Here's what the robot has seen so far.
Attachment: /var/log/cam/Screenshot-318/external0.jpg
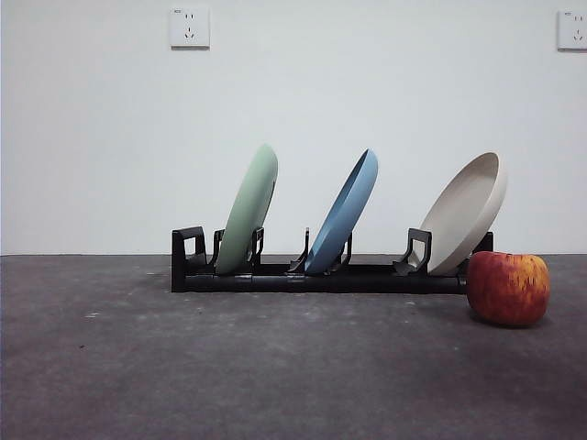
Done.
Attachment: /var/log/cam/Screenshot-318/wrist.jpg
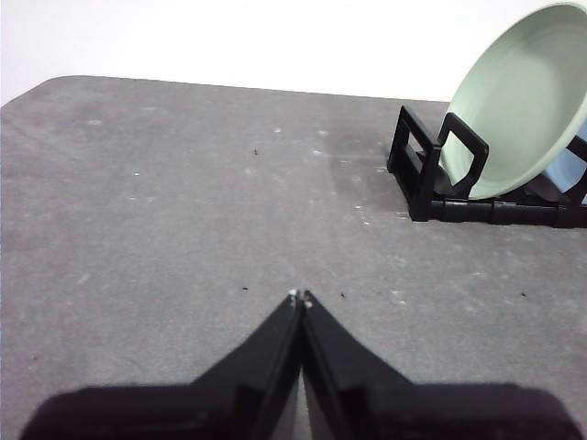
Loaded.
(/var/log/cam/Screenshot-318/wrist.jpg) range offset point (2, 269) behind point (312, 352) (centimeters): 21.0
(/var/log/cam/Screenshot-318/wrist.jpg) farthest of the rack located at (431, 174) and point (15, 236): rack located at (431, 174)
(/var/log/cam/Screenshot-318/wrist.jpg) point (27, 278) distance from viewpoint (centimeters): 30.0
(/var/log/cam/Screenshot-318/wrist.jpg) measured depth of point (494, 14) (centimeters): 72.8
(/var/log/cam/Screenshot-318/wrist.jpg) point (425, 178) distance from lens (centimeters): 40.6
